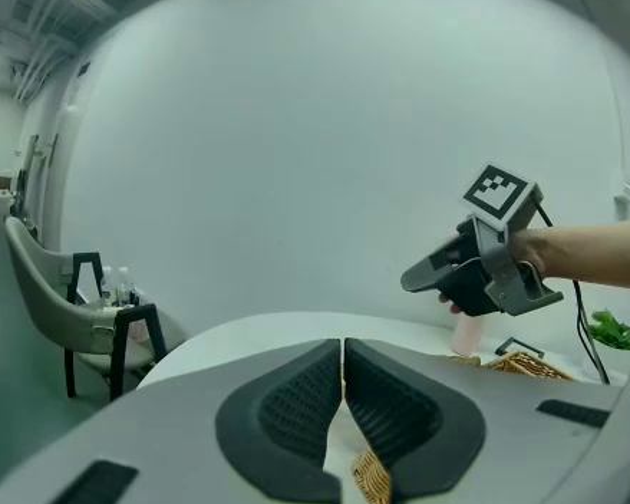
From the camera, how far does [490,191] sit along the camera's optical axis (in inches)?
6.91

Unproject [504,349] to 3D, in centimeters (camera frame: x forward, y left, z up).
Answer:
(42.4, -48.5, -27.1)

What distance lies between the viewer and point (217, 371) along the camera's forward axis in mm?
73

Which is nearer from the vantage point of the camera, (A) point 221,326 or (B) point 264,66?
(A) point 221,326

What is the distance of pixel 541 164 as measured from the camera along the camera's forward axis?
41.0 cm

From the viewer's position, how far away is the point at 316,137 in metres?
0.600

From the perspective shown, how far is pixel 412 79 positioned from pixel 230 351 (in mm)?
807

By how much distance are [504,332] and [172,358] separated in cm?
78.7

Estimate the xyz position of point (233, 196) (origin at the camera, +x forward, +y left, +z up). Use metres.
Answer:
(0.699, 0.276, 0.183)

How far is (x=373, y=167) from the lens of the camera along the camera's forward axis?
0.560m

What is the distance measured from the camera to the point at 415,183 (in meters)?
0.532

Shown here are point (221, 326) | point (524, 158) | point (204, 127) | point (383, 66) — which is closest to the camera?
point (221, 326)

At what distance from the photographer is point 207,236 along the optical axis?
74.4cm

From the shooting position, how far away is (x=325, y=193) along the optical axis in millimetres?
607

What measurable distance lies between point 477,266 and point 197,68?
1.206 meters

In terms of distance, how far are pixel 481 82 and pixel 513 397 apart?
0.814m

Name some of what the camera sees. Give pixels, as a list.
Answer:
- box [530,366]

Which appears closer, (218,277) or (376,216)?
(376,216)
